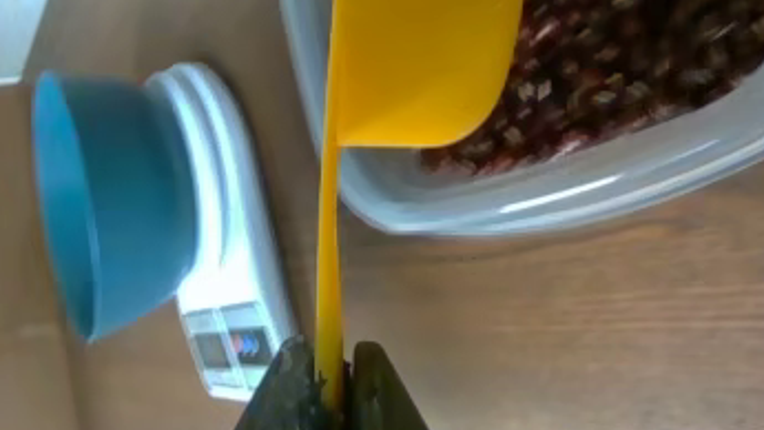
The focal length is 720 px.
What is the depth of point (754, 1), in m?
0.14
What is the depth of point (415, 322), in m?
0.32
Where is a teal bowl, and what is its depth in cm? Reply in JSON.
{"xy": [111, 154], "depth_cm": 38.9}
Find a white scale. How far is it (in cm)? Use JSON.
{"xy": [233, 304], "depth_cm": 44.1}
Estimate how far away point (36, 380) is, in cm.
111.7
